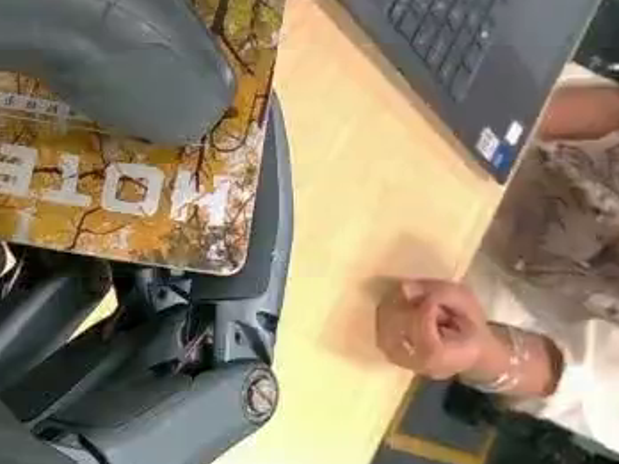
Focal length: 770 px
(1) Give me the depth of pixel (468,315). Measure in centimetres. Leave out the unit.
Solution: 57
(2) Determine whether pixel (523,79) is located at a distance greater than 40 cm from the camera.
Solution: Yep.
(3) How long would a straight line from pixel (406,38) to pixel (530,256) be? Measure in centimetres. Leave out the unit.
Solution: 52
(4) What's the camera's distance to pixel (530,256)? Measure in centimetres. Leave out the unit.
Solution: 95
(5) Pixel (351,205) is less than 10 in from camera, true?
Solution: Nope.
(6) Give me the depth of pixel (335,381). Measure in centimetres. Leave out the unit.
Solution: 56
